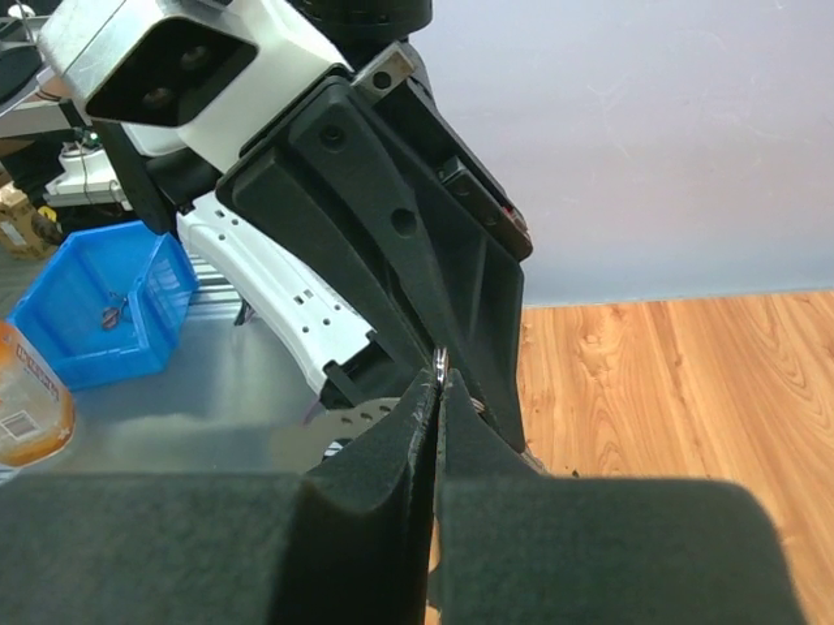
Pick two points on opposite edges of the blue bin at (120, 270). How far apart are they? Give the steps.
True span ≈ 20.3 cm
Opposite edges: (51, 261), (171, 350)
Span in pixels = √((171 − 51)² + (350 − 261)²) = 149 px
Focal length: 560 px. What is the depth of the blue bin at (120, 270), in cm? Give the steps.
Distance from the camera = focal length × true span ÷ span in pixels = 560 × 20.3 ÷ 149 = 76.3 cm
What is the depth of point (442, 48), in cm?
60.6
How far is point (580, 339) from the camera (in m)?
0.672
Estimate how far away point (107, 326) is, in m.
0.788
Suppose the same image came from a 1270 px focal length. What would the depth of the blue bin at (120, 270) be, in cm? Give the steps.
Distance from the camera = focal length × true span ÷ span in pixels = 1270 × 20.3 ÷ 149 = 173.0 cm
